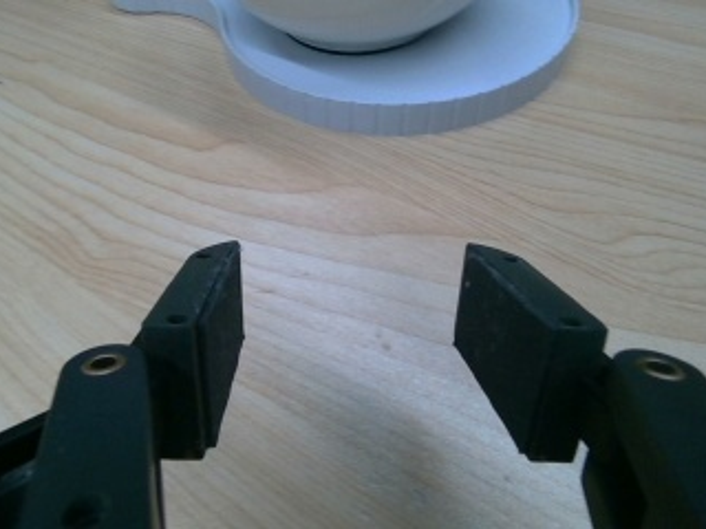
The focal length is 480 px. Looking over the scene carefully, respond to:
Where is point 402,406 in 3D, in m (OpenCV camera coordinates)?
(0.013, 0.040, 0.135)

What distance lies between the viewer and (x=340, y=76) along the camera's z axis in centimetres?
20.0

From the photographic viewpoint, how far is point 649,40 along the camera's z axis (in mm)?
236

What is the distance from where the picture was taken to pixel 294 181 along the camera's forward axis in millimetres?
184

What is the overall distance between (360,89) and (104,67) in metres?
0.137

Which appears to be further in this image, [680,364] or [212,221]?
[212,221]

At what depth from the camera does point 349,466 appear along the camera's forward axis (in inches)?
4.95

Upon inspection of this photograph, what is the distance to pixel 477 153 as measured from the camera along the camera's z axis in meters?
0.193

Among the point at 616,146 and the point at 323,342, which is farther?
the point at 616,146

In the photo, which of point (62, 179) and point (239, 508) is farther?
point (62, 179)

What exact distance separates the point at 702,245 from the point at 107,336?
0.196 metres

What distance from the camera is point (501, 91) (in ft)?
0.642

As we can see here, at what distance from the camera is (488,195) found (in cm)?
18.0

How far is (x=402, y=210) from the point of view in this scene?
17.6 cm

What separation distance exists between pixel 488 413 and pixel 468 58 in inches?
5.75

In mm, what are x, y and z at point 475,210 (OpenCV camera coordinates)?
(43, -19, 176)

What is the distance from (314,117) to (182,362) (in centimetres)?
15.0

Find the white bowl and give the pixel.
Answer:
(354, 20)
